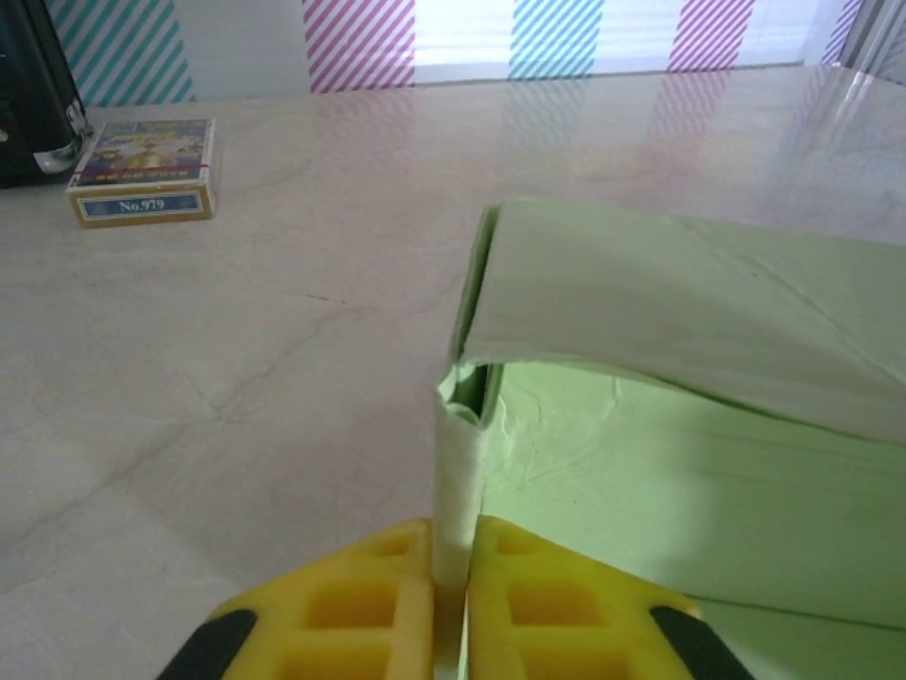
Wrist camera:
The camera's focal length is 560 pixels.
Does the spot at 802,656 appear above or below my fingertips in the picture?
below
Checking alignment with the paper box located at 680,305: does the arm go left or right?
right
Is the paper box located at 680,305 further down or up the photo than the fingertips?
up
